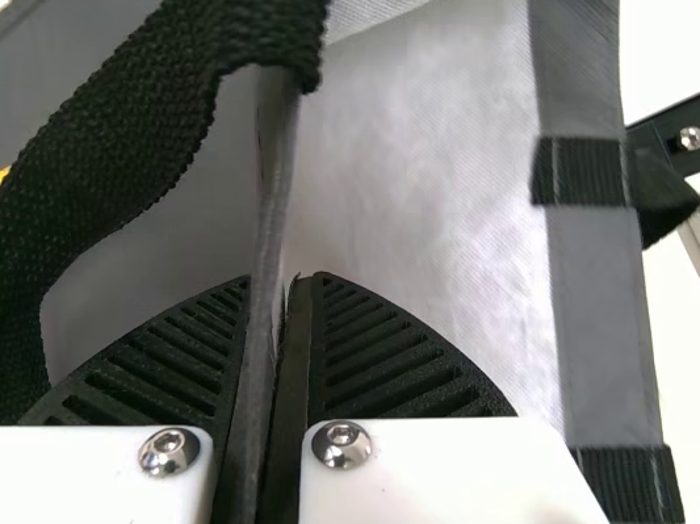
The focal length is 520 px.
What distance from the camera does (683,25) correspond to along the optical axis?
1.392ft

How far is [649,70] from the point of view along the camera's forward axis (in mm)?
443

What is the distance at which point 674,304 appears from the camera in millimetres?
466

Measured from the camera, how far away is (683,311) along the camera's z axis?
0.463 m
